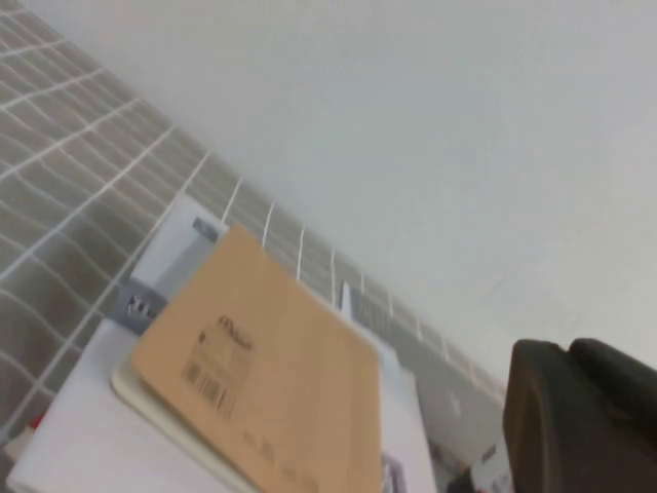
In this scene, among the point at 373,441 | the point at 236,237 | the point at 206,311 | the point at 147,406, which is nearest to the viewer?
the point at 147,406

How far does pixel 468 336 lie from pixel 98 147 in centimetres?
54.1

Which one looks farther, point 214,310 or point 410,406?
point 410,406

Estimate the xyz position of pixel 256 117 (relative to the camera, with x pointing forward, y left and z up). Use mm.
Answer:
(752, 80, 166)

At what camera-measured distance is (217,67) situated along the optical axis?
731 millimetres

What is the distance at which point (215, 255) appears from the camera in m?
0.375

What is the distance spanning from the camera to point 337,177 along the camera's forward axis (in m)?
0.778

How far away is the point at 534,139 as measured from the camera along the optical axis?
29.75 inches

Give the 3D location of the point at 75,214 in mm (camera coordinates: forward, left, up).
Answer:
(444, 175, 29)

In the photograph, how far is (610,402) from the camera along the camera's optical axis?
0.088 m

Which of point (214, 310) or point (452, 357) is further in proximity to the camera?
point (452, 357)

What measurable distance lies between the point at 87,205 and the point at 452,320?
53.4cm

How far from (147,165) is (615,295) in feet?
2.020

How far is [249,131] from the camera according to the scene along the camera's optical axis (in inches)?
29.84

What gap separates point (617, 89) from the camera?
0.732 m

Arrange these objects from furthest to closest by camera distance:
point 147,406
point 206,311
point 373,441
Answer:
point 373,441 → point 206,311 → point 147,406

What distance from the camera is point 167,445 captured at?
25.1 cm

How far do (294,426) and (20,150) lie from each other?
1.003 feet

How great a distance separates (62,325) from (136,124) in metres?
0.368

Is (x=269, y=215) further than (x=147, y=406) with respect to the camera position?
Yes

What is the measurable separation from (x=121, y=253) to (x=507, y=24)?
1.667 ft

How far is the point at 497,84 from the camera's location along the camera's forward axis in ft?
2.403

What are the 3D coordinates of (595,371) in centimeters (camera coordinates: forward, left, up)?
(9.8, -4.3, -1.8)
